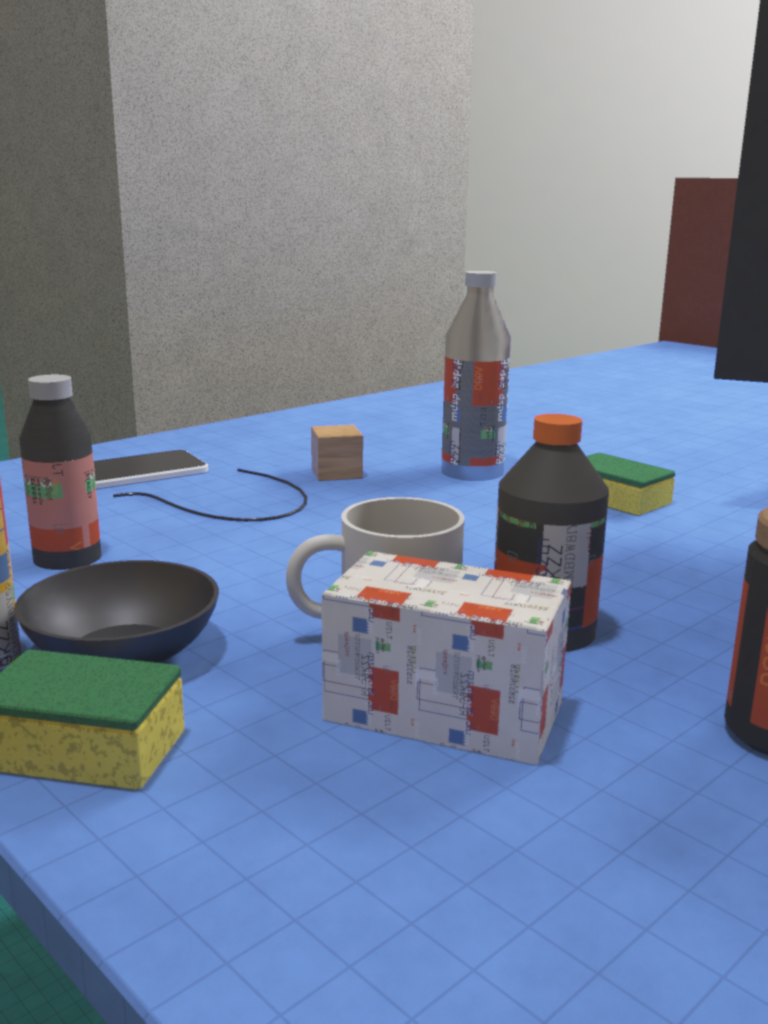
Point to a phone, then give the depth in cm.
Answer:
(146, 468), 97.0 cm

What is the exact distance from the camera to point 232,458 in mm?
1039

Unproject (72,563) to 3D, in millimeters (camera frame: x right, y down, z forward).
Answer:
(-238, 39, 737)

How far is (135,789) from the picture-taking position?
1.541 ft

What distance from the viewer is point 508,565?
611mm

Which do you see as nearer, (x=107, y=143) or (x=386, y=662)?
(x=386, y=662)

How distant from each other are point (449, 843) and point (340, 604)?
0.134m

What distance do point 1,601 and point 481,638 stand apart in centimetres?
28.8

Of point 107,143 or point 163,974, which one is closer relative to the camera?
point 163,974

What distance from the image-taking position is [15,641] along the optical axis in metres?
0.586

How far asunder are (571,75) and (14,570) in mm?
2627

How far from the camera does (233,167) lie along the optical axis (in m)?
1.560

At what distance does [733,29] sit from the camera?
2554 mm

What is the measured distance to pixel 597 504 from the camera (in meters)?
0.592

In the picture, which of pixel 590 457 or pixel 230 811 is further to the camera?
pixel 590 457

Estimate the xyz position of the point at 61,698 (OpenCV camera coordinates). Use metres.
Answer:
(-0.159, 0.092, 0.475)

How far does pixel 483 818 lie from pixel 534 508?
0.668ft

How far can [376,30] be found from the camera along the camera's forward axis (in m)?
1.691
